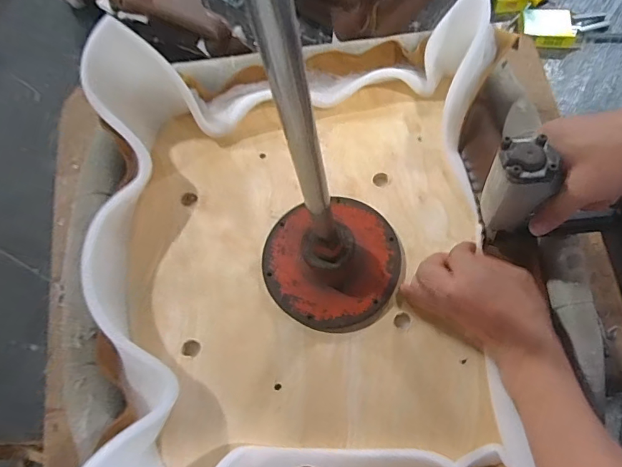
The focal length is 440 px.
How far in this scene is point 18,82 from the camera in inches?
81.33

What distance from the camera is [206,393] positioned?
1.500ft

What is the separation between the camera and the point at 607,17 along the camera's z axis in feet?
3.260

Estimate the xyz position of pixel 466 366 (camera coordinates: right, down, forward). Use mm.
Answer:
(162, 139, 430)

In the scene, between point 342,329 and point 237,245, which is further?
point 237,245

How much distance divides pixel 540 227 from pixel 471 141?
0.175m

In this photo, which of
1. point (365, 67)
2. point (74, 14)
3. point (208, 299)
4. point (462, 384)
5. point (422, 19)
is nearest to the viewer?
point (462, 384)

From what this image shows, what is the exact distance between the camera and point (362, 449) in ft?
1.337

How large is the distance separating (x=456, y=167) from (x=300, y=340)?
269mm

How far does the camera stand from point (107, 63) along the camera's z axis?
513mm

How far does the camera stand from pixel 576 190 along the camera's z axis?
34.1 centimetres

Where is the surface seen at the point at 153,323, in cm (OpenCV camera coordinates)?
(-15.8, 9.7, 49.2)

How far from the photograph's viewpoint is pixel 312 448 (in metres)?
0.421

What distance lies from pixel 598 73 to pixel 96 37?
975 millimetres

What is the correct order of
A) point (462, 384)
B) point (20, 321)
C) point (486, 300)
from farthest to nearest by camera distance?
point (20, 321)
point (462, 384)
point (486, 300)

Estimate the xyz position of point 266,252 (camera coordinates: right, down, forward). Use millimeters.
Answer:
(-43, 23, 494)

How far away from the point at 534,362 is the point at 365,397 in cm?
17.1

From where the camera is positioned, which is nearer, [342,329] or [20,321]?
[342,329]

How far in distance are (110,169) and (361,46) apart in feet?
1.072

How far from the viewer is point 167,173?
56.1 cm

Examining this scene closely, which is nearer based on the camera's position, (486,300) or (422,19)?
(486,300)

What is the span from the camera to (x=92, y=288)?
0.448 m

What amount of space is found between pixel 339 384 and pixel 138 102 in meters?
0.381
